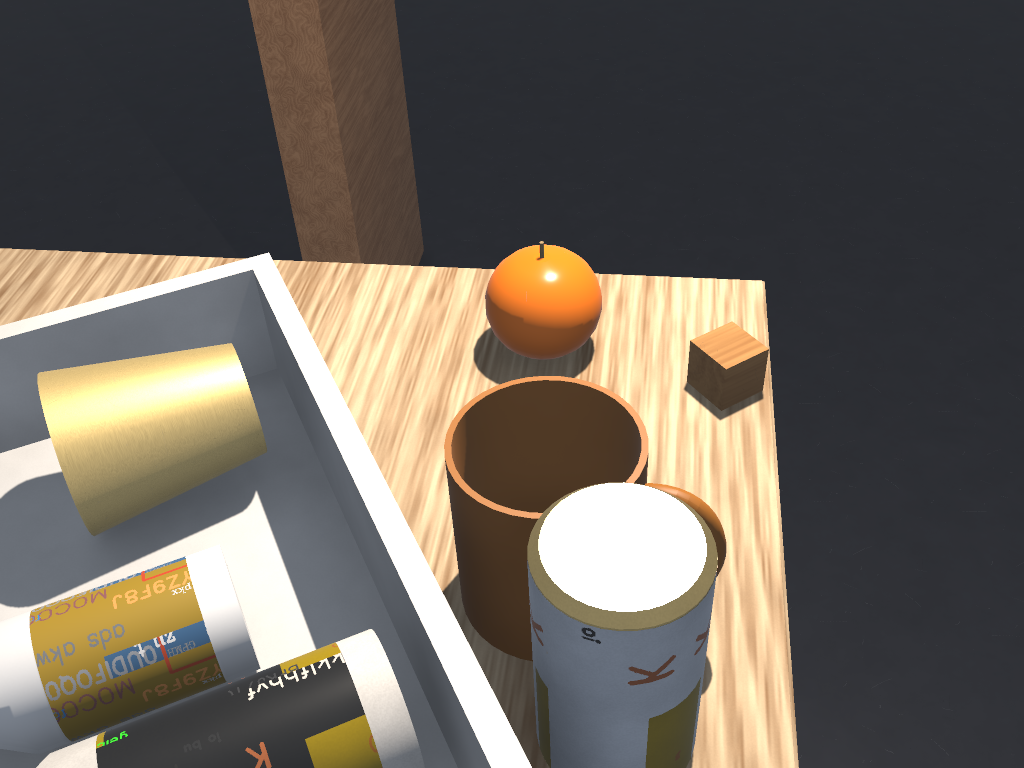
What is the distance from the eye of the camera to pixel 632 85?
284.4 centimetres

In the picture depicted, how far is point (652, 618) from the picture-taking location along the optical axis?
34.5 cm

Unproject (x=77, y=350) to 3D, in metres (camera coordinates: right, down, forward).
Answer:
(-0.235, -0.018, 0.572)

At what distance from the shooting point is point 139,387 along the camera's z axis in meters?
0.506

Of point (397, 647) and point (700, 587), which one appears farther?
point (397, 647)

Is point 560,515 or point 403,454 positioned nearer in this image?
point 560,515

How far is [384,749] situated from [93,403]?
22.3 centimetres

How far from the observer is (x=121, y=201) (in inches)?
98.48

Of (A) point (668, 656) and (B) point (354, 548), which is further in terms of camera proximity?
(B) point (354, 548)

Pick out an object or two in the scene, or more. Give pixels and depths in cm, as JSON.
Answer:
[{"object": "cup", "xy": [148, 428], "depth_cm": 50.1}, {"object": "cube", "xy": [727, 365], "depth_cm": 57.6}]

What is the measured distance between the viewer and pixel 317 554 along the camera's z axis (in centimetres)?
52.4

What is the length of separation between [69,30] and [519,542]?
11.193ft

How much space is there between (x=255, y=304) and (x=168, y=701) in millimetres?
239

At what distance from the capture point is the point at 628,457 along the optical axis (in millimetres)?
471

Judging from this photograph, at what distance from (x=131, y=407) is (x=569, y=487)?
0.696ft

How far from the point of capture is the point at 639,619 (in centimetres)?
34.4

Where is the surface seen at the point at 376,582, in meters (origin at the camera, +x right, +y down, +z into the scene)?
(-0.064, 0.094, 0.500)

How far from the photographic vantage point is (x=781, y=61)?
2915 millimetres
